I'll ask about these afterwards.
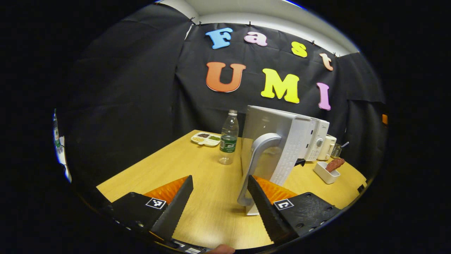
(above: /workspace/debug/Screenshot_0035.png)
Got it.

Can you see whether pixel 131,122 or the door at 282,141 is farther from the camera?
Pixel 131,122
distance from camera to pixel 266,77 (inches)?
29.9 in
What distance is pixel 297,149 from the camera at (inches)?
4.4 in
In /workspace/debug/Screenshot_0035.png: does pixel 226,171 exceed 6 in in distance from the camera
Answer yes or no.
Yes
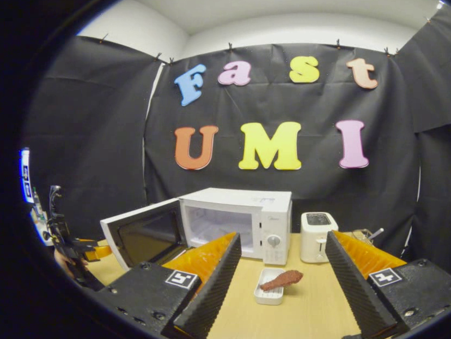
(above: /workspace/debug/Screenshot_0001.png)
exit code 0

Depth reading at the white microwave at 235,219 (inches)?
34.3 in
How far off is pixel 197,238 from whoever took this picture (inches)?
28.4 in
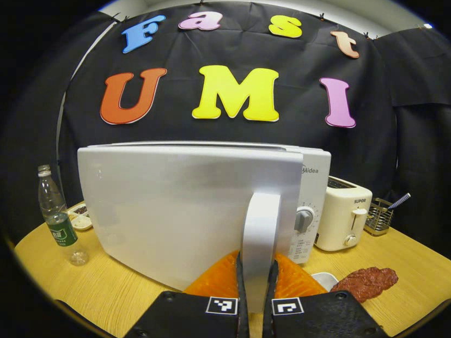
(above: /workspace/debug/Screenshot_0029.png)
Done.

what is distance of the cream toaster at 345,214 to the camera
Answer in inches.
10.1 in
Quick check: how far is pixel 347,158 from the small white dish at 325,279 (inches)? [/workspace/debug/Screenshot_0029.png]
24.2 in
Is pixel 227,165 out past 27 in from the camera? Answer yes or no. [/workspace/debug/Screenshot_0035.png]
No
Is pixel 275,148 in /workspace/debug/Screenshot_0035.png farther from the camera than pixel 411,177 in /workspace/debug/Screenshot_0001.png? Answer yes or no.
No
